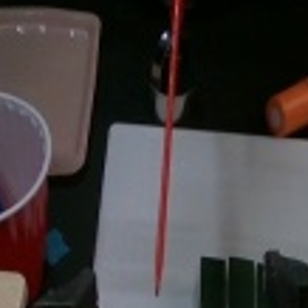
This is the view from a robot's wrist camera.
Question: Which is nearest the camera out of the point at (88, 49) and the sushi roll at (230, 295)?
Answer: The sushi roll at (230, 295).

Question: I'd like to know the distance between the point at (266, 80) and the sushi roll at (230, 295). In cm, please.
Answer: roughly 29 centimeters

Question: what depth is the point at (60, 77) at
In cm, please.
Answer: The camera is 54 centimeters from the point at (60, 77).

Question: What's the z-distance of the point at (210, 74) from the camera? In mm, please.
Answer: Approximately 563 millimeters.

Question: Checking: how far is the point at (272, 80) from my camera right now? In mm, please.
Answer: Around 565 millimeters.

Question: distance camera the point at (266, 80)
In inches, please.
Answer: It's about 22 inches away.

